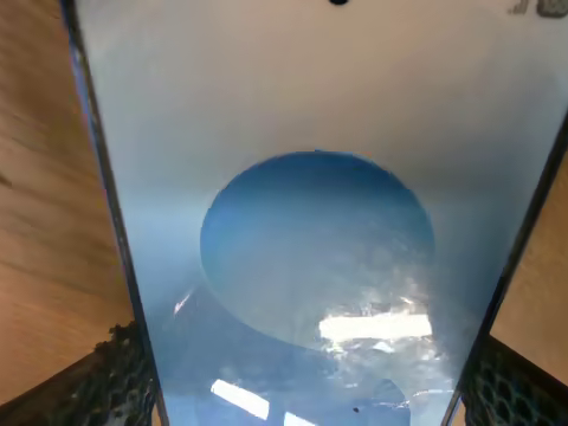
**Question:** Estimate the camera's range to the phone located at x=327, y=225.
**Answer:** about 7.2 cm

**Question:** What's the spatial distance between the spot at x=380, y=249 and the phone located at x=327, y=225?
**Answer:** about 1.2 cm

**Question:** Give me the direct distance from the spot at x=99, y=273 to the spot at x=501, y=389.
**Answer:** about 9.3 cm

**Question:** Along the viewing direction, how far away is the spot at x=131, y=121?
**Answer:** about 6.6 cm

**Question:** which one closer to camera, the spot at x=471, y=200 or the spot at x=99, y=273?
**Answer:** the spot at x=471, y=200

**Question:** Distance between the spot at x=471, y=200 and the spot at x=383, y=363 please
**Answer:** about 4.3 cm

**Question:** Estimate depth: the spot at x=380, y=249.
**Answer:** about 7.3 cm

